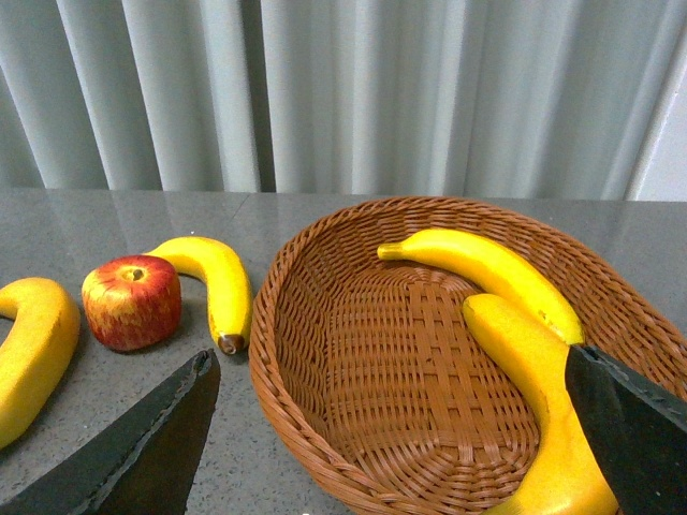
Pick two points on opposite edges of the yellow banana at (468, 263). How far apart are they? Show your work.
Actual size ~ 15.7 cm
Endpoints: (409, 237), (573, 310)
Size in pixels = sqrt((573 - 409)**2 + (310 - 237)**2) = 180 px
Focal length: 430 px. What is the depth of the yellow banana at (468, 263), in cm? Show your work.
Distance = focal length * actual size / size in pixels = 430 * 15.7 / 180 = 37.5 cm
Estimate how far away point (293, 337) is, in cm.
29.4
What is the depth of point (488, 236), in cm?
41.1
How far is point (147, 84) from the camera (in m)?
0.570
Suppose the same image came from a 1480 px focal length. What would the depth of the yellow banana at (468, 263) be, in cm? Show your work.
Distance = focal length * actual size / size in pixels = 1480 * 15.7 / 180 = 129.1 cm
